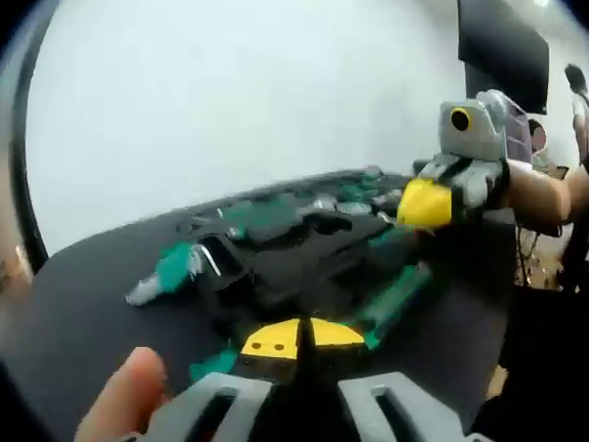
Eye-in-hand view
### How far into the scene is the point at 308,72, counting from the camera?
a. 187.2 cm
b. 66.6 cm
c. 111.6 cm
b

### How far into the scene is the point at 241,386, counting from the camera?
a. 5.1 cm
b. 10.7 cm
a

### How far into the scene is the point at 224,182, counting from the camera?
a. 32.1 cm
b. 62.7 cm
b

